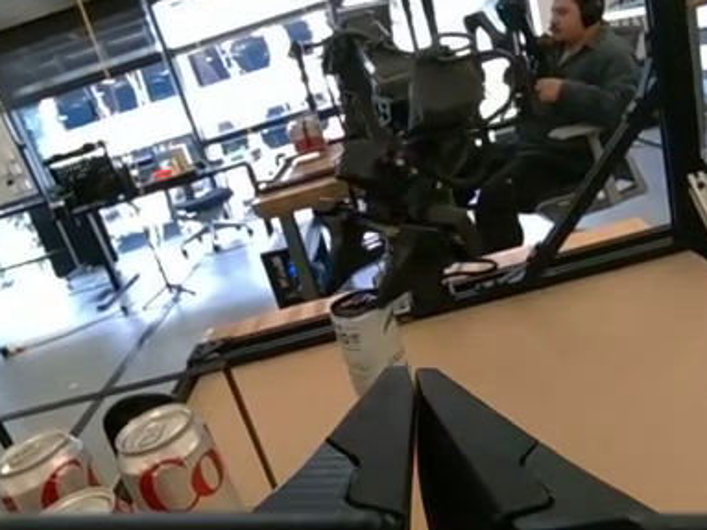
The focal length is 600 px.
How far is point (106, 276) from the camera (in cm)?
449.2
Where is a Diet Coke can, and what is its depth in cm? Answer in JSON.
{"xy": [174, 475], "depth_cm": 40.2}
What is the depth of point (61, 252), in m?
4.441
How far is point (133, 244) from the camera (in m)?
4.616
